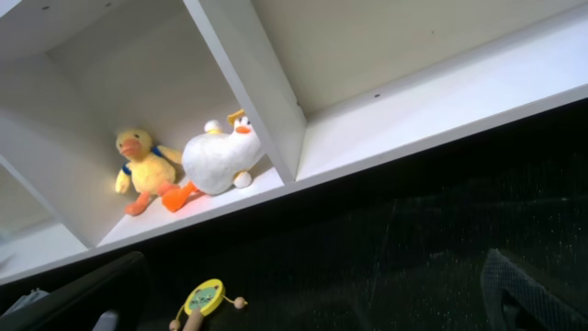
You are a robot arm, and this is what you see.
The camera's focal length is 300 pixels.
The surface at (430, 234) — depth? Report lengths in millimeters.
298 mm.
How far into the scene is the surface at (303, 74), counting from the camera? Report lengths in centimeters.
45.8 cm.
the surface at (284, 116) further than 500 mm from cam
No.
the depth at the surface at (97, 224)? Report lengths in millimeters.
438 mm.
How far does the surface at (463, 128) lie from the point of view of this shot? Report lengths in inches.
10.7 in.
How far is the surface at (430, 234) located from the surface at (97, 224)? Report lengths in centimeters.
44.5 cm.
